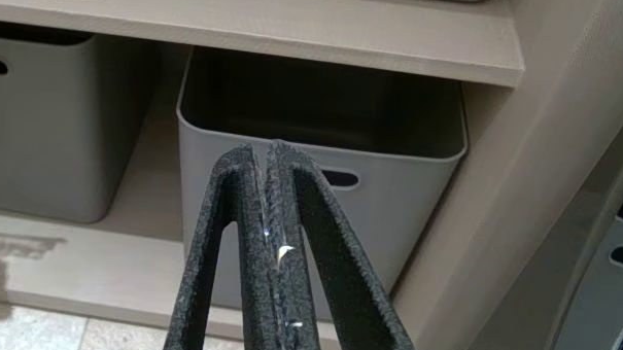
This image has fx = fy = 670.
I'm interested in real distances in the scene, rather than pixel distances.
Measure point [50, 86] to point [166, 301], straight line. It comes to 29.8 centimetres.
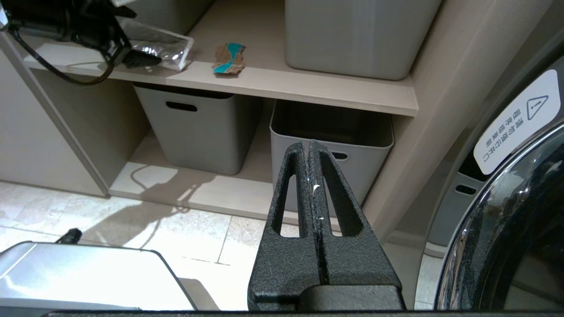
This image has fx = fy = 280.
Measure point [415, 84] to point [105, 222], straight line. It comes to 84.8 centimetres.
